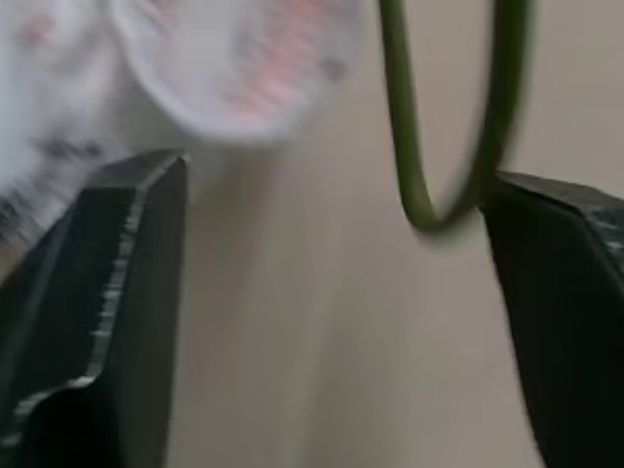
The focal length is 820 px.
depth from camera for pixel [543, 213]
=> roughly 8.4 cm
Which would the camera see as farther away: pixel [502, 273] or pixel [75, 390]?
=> pixel [502, 273]
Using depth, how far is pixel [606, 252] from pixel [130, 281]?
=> roughly 4.1 cm
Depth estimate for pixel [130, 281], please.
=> roughly 6.9 cm
